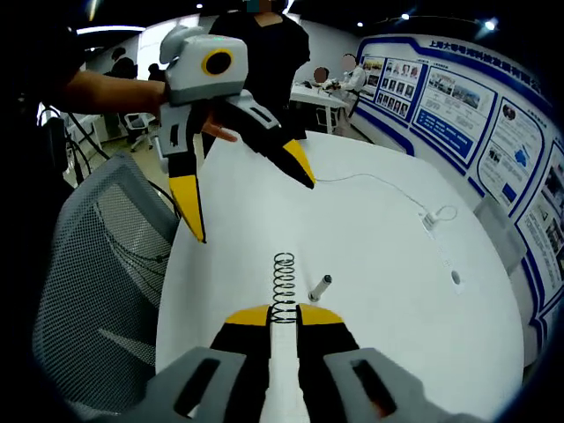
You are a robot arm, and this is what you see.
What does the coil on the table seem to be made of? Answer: Metal wire
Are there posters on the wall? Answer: Yes, there are.
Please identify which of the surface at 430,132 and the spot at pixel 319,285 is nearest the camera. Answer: The spot at pixel 319,285.
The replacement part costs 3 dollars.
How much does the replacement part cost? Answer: The replacement part costs 3 dollars.
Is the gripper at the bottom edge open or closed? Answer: Closed
